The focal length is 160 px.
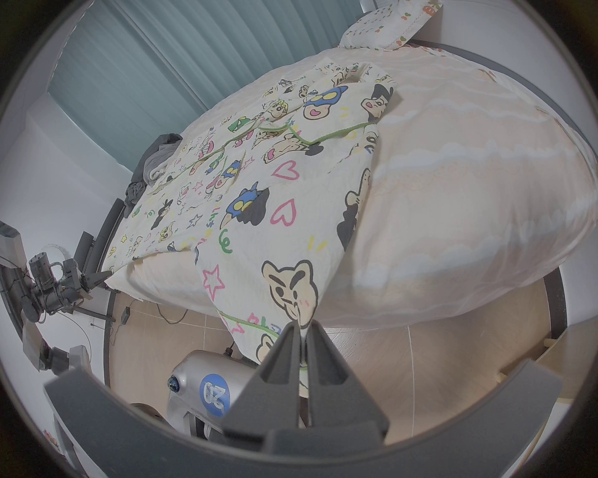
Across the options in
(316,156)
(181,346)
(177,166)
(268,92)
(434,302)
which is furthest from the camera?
(181,346)

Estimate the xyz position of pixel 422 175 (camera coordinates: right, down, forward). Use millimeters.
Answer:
(87, -45, 92)

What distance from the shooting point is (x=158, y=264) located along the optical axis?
196mm

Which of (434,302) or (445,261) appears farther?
(434,302)

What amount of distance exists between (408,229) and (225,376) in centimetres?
40.1

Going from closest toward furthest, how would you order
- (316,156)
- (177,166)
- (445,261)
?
(445,261)
(316,156)
(177,166)

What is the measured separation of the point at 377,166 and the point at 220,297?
156 mm

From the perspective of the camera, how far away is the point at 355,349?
1.368 feet

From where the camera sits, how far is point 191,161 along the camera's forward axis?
13.55 inches

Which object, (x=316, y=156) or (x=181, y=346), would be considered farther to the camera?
(x=181, y=346)

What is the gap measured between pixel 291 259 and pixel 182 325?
3.096ft

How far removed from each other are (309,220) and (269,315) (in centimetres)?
6.4

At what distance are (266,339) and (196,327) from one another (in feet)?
2.607

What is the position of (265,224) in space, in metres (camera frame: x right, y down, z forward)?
(-0.024, -0.011, 0.112)

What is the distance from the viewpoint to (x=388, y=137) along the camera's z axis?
0.381 ft

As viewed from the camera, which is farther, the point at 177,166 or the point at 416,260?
the point at 177,166

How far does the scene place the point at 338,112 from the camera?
0.438 ft

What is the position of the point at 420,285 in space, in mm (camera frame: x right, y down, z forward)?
(81, 31, 90)

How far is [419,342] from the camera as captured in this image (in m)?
0.360

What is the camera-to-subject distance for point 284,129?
0.558 ft

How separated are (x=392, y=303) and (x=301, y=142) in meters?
0.163

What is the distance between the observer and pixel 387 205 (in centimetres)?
9.6

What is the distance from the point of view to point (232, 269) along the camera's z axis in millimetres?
114
